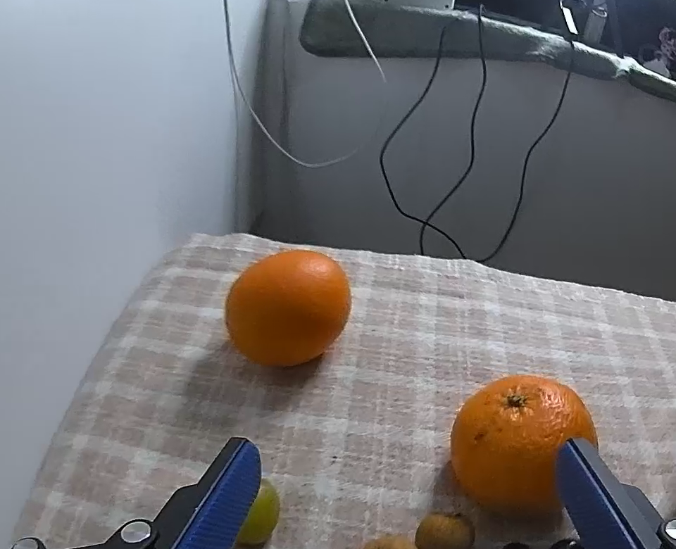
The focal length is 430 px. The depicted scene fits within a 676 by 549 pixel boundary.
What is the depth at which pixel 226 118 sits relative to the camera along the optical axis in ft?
1.556

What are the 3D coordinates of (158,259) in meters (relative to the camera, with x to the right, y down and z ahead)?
(-0.164, -0.017, 0.371)

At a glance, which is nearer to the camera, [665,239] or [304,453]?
[304,453]

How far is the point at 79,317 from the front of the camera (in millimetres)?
260

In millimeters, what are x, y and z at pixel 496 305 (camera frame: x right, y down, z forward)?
(122, 23, 317)

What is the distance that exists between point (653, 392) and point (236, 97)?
521 mm

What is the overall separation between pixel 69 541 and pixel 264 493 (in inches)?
4.61

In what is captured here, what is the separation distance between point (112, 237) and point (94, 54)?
0.134m

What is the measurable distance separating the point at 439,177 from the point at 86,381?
49.3cm

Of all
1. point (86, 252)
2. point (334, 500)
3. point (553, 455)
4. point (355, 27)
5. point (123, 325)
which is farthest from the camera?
point (355, 27)

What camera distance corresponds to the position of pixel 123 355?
26.6 cm

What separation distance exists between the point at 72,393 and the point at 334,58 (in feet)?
1.583

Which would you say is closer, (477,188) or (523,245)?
(477,188)

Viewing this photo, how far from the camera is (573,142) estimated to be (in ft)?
1.702

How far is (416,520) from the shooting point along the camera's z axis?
0.609 feet

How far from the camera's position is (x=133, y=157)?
0.304 metres

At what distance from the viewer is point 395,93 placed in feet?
1.722

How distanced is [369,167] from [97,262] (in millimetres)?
403

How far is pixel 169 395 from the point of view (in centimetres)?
24.2

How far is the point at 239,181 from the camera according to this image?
55.6 centimetres

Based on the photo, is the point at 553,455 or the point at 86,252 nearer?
the point at 553,455

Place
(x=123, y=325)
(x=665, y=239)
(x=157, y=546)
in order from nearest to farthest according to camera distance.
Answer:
(x=157, y=546) → (x=123, y=325) → (x=665, y=239)

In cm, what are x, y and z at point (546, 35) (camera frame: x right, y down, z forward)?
(25.6, -32.6, 46.0)
